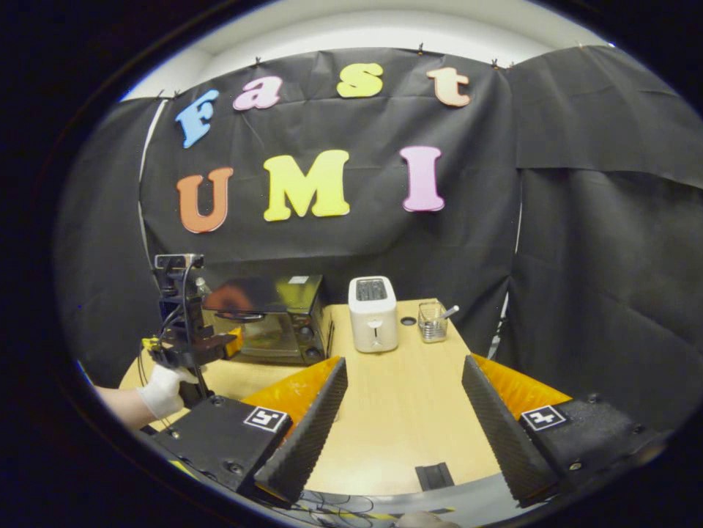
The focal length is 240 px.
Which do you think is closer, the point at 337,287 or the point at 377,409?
the point at 377,409

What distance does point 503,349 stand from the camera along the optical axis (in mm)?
989

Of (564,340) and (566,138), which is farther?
(564,340)

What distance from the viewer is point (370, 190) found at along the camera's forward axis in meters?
0.882

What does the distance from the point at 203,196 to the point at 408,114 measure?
3.203 ft

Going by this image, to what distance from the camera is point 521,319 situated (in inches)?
32.84

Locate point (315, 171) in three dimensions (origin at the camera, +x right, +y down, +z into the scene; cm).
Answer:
(-15.6, -41.5, 87.1)

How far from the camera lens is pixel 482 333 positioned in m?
1.056

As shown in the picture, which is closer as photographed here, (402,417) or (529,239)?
(402,417)

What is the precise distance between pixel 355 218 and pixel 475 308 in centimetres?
73.8

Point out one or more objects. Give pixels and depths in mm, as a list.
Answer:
- oven (269, 315): 521 mm

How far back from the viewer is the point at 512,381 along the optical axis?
83 millimetres

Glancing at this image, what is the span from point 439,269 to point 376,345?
20.26 inches

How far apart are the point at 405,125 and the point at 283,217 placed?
65.2cm

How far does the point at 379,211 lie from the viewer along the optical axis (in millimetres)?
898

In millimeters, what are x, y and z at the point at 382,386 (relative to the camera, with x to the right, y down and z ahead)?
(62, 335, 490)

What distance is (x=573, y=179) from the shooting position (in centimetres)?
44.3

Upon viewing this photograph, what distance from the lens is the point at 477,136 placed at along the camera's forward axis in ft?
2.465
